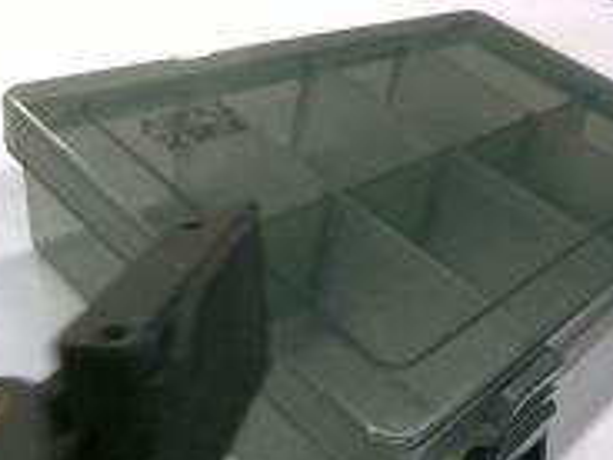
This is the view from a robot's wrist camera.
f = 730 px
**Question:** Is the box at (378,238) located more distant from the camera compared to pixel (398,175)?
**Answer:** No

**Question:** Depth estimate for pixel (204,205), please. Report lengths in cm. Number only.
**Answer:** 17.0

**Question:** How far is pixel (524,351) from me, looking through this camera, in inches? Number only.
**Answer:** 5.7

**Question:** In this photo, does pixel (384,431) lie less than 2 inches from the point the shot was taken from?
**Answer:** No

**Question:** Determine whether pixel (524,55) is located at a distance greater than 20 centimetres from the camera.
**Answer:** Yes

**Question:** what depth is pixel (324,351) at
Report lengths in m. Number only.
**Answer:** 0.137

